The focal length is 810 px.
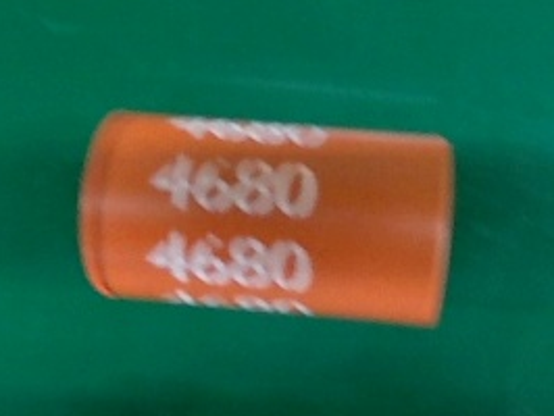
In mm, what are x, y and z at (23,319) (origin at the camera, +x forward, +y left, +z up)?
(230, 70, -31)

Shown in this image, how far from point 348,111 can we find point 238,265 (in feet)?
0.191

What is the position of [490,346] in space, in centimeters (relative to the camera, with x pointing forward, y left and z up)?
(21.3, -5.7, -3.7)

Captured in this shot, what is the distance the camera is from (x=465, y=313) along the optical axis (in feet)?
0.696

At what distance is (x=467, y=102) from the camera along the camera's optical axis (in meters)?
0.201

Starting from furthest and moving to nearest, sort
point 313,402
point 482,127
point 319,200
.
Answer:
point 313,402 → point 482,127 → point 319,200

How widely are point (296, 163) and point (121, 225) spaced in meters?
0.039

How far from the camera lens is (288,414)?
0.736 ft

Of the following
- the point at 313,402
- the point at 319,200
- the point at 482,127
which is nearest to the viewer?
the point at 319,200

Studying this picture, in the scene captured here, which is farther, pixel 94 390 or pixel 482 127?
pixel 94 390

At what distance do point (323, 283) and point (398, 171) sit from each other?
0.028 meters

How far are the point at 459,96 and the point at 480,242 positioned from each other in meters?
0.038

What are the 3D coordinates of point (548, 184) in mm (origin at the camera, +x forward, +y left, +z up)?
(202, -70, 6)

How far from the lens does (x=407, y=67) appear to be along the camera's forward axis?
7.93 inches

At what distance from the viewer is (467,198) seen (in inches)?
8.12

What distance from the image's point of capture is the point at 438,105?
202 mm

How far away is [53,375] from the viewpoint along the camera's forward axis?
232mm

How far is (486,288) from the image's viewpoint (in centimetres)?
21.0

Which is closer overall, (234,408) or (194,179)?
(194,179)

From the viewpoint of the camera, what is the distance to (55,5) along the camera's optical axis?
0.211 meters

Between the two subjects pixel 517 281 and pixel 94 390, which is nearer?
pixel 517 281
